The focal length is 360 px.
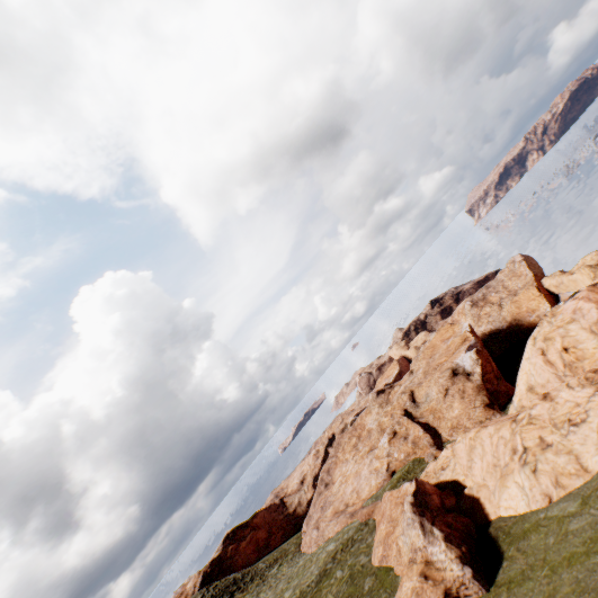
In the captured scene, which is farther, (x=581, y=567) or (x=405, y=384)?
(x=405, y=384)

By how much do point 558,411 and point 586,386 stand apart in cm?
194

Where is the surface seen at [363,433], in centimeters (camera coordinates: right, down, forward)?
(1159, 2355, 6265)

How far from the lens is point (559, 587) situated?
11756 mm

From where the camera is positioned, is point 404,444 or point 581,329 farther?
point 404,444

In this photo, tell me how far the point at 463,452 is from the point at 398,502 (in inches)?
250

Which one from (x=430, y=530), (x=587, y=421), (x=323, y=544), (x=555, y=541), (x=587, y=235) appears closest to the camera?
(x=555, y=541)

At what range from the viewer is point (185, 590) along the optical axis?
2184 inches

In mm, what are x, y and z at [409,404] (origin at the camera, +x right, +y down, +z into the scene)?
(15155, 14351, 47849)

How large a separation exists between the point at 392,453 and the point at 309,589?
18.3 meters

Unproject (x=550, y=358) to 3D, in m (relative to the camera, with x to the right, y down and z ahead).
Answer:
(17.87, 4.25, 24.38)

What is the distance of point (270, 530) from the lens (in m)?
61.9

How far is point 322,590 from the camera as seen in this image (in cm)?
2640

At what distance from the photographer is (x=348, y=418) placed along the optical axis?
3031 inches

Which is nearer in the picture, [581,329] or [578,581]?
[578,581]

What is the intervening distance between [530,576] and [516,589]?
77cm

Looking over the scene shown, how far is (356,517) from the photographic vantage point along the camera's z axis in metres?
35.6

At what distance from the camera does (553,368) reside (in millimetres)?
23887

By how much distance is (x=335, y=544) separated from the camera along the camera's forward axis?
108 ft

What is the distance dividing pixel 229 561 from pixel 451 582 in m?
51.1

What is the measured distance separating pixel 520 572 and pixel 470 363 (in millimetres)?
28312

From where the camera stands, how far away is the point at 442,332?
59.1 metres

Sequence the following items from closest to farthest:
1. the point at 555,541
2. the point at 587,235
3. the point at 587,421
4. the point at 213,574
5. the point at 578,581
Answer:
the point at 578,581, the point at 555,541, the point at 587,421, the point at 213,574, the point at 587,235
